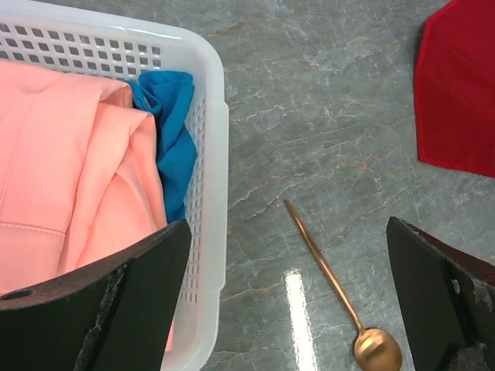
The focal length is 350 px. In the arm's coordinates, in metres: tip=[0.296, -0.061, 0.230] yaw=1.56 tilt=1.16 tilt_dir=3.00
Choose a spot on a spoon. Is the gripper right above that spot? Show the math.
Spoon: pixel (377, 349)
Going straight down, the gripper lands at: (227, 257)
Gap right in the image ~ 0.155 m
Gap up in the image ~ -0.093 m
Image right, in the arm's axes = (cos(yaw), sin(yaw)) = (cos(1.56), sin(1.56)) = (0.011, 1.000)
Image up, in the arm's axes = (-sin(yaw), cos(yaw)) = (-1.000, 0.011)
Move = gap right * image right + gap up * image up = 0.155 * (0.011, 1.000) + (-0.093) * (-1.000, 0.011) = (0.095, 0.154) m
Target = tip + move = (0.296, -0.061) + (0.095, 0.154) = (0.391, 0.093) m
Length of the move = sqrt(0.095**2 + 0.154**2) = 0.181 m
Lined up (within 0.02 m)? 0.181 >= 0.02, so no
